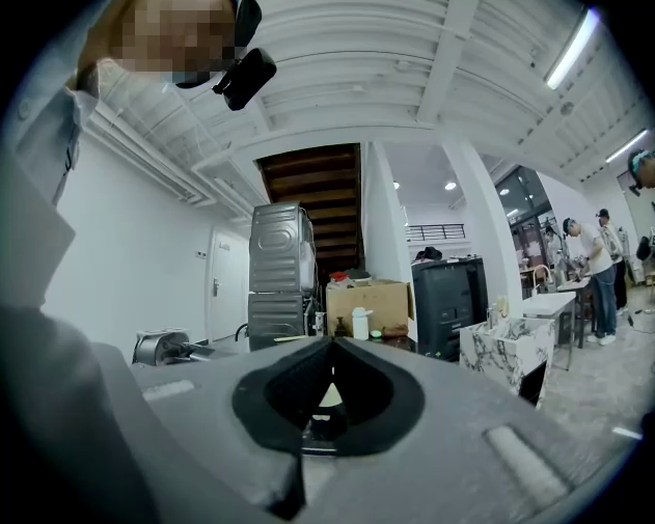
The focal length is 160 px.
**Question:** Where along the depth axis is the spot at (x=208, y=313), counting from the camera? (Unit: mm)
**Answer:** 2381 millimetres.

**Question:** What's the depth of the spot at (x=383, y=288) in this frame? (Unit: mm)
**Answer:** 974 millimetres.

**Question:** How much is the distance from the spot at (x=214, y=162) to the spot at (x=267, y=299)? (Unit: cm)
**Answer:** 179.3 centimetres.

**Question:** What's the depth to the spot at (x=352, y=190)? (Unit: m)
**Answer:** 2.180 metres.

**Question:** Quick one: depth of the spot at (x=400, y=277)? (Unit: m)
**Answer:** 1.204 metres.

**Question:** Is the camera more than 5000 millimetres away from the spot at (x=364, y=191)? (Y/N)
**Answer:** N.

